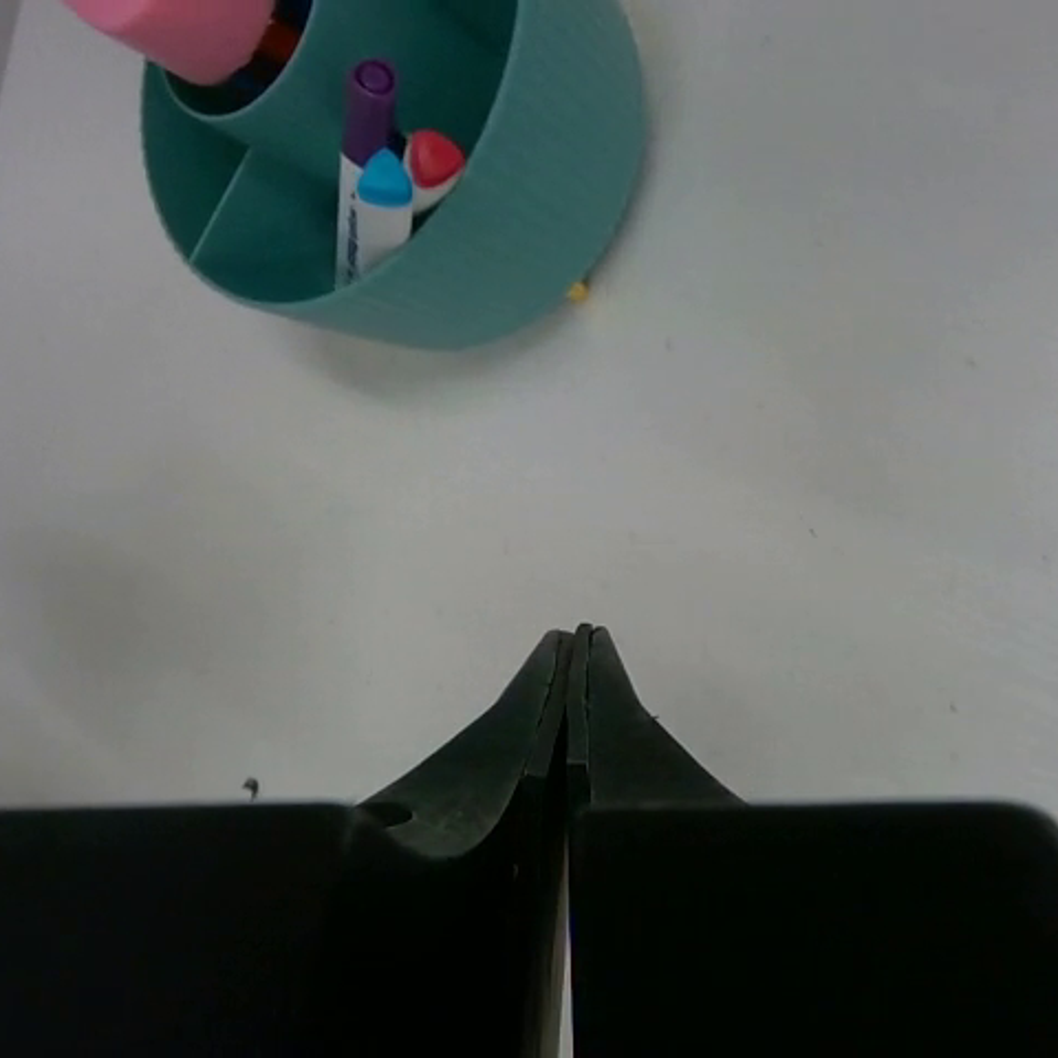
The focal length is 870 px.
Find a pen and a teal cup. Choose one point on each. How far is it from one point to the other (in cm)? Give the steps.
Pen: at (382, 214), depth ≈ 21.5 cm
Teal cup: at (530, 82), depth ≈ 23.0 cm
Offset across the image ≈ 5.4 cm
Depth offset = 23.0 − 21.5 = 1.5 cm
Total distance = √(offset across the image² + depth offset²) = √(5.4² + 1.5²) = 5.6 cm
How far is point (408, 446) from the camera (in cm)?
34.5
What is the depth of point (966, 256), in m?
0.25
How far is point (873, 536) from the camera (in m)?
0.26
